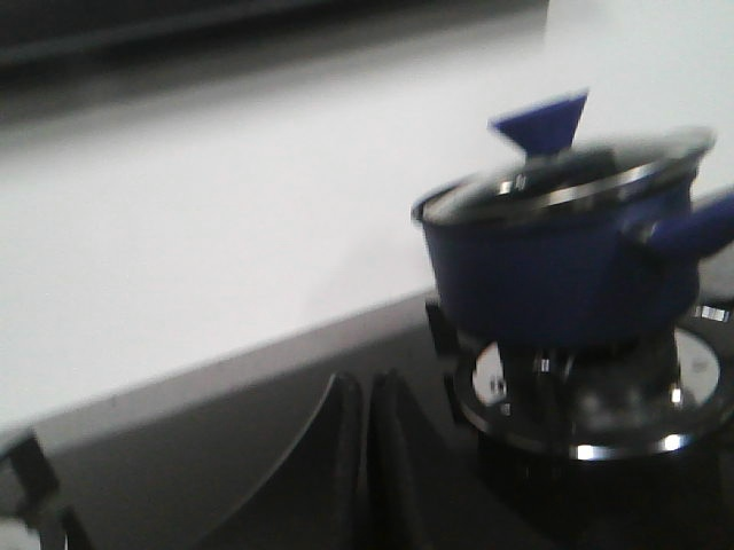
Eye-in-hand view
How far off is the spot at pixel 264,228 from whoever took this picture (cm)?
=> The depth of the spot at pixel 264,228 is 57 centimetres.
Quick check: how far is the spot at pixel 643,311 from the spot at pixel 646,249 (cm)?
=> As the crow flies, the spot at pixel 643,311 to the spot at pixel 646,249 is 4 centimetres.
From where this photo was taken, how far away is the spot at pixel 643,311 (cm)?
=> The range from the camera to the spot at pixel 643,311 is 30 centimetres.
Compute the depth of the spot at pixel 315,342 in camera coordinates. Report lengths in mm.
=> The range from the camera to the spot at pixel 315,342 is 578 millimetres.
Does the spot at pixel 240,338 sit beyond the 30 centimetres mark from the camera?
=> yes
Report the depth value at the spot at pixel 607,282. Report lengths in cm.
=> In this image, the depth of the spot at pixel 607,282 is roughly 29 centimetres.
